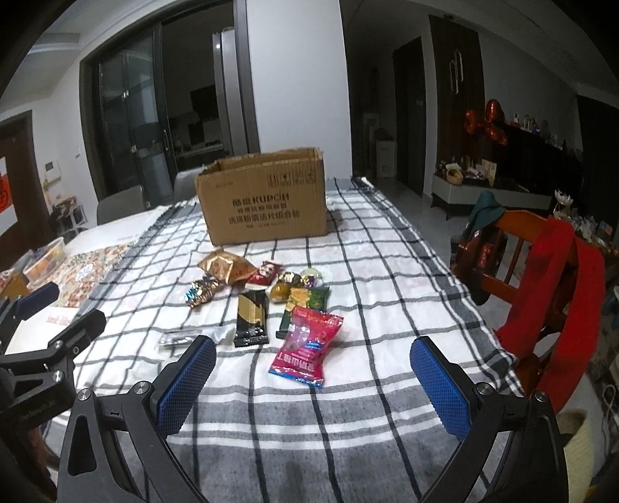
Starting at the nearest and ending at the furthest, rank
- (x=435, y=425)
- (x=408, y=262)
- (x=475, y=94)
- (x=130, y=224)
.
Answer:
(x=435, y=425) < (x=408, y=262) < (x=130, y=224) < (x=475, y=94)

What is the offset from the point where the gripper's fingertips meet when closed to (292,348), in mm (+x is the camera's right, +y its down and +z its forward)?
(-22, 46, 100)

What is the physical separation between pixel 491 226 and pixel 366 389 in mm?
479

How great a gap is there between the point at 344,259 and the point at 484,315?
1.189m

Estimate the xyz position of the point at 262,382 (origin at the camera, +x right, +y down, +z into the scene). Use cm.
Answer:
(-5.2, 11.8, 21.8)

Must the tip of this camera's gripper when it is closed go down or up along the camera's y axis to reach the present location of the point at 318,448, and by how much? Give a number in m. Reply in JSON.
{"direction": "down", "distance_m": 0.117}

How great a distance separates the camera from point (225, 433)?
0.170 meters

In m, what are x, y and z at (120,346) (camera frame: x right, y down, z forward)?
(-0.281, 0.116, 0.250)

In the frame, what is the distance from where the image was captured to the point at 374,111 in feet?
10.098

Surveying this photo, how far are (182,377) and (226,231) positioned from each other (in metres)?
0.403

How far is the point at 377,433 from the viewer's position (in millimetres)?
165

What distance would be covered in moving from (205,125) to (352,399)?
4.155m

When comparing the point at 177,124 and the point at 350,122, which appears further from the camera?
the point at 177,124

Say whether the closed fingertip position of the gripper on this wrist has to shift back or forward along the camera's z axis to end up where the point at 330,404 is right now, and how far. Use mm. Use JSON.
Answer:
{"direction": "forward", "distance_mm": 64}

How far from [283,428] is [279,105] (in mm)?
1581

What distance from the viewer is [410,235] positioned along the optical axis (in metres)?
0.437

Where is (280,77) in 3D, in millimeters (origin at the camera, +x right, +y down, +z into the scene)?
(-204, -1175, 1127)

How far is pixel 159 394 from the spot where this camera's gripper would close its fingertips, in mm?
87

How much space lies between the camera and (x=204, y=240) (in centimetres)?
49.8

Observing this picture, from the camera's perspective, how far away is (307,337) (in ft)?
0.763

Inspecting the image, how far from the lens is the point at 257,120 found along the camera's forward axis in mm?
1290

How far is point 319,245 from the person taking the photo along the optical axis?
0.431 metres

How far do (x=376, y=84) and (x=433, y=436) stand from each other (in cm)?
408.3

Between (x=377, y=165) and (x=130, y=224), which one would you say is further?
(x=377, y=165)

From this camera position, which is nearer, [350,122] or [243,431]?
[243,431]

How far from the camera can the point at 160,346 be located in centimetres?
25.6

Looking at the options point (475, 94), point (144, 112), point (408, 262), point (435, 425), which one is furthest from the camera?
point (475, 94)
